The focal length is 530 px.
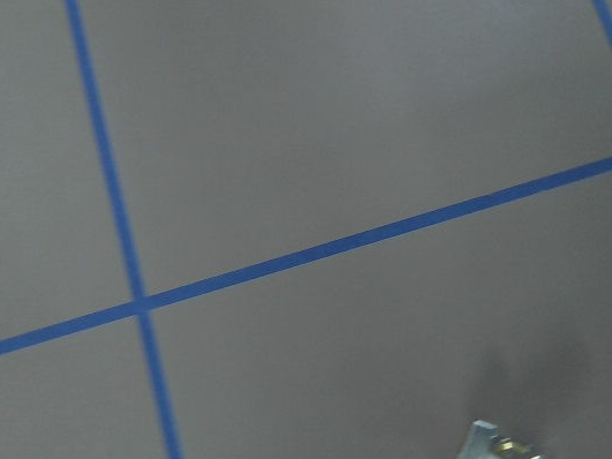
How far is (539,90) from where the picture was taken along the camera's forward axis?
16.16 inches

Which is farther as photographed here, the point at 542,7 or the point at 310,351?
the point at 542,7

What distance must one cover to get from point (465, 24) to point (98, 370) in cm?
37.4

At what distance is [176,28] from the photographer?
415 mm

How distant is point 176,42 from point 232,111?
7.1 centimetres

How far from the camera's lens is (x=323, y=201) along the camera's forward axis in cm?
39.3

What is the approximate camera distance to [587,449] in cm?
36.6

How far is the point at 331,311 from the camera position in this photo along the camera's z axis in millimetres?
379

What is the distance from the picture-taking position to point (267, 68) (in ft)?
1.345

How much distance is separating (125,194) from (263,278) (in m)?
0.120

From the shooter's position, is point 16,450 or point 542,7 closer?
point 16,450

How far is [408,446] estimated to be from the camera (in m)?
0.364

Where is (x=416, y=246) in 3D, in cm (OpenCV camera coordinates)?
(8.0, 1.2, 38.8)

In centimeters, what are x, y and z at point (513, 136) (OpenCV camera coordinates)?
(15.4, -6.9, 40.4)

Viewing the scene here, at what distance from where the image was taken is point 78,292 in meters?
0.377

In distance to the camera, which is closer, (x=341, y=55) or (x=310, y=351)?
(x=310, y=351)

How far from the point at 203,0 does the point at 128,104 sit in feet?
0.331

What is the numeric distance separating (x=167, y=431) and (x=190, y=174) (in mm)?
183

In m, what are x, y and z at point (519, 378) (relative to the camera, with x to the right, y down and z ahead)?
(0.148, 0.104, 0.373)

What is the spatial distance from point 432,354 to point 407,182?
12.4 centimetres

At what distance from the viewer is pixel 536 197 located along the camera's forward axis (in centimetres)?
39.6
